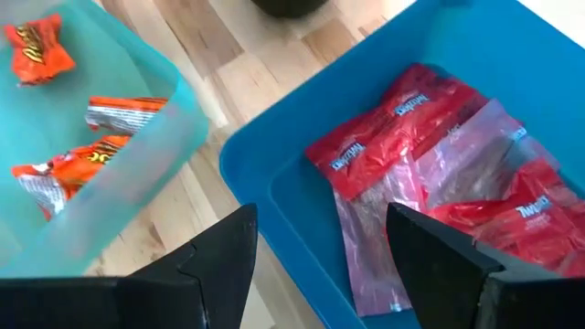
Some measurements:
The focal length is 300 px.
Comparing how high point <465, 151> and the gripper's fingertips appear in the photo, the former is higher.
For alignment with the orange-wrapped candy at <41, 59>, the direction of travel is left.
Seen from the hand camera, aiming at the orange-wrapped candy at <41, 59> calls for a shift up.
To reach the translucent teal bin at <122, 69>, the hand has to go left.
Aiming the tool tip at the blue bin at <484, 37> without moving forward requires 10.3cm right and 6.5cm up.
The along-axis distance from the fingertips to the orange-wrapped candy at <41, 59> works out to 17.9cm.
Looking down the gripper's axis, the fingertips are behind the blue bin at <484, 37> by 10.0cm.
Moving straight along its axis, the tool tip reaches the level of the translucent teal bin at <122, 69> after 18.2cm.
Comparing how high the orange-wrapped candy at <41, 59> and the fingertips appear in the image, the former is higher.
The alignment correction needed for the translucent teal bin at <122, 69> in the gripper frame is 16.9cm left and 4.3cm up.
